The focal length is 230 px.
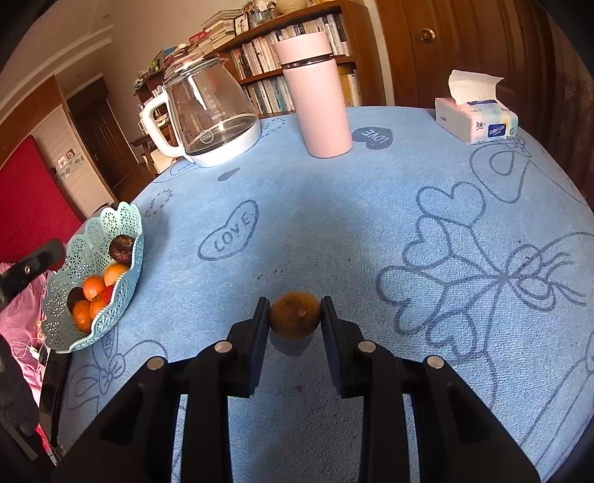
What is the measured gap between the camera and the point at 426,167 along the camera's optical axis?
0.212 meters

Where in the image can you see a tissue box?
(477, 119)

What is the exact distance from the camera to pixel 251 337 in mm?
82

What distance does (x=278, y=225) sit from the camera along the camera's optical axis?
0.696ft

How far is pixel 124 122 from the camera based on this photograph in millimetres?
3282

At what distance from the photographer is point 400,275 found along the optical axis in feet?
0.481

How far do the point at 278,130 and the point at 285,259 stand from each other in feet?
0.969

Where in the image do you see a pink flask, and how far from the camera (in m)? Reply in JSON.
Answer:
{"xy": [319, 100], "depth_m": 0.221}

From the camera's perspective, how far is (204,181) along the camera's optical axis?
0.315 m

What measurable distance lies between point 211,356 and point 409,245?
0.501 feet

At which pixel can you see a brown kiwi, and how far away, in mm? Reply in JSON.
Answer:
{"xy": [293, 315], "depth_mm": 108}

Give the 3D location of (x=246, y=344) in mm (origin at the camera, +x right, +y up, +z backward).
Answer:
(-18, -37, -78)

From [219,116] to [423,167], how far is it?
305 millimetres

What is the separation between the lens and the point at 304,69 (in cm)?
19.3

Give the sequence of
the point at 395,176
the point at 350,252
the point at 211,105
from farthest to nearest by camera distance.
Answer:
1. the point at 211,105
2. the point at 395,176
3. the point at 350,252

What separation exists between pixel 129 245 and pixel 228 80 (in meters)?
0.294

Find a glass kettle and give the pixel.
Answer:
(211,119)

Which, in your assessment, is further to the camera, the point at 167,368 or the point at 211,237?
the point at 211,237

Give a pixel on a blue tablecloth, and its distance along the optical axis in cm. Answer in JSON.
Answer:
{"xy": [371, 230], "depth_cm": 17.9}

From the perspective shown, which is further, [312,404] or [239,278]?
[239,278]

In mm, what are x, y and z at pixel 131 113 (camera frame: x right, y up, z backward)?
(-3015, 2403, -2845)

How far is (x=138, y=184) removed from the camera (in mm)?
3172
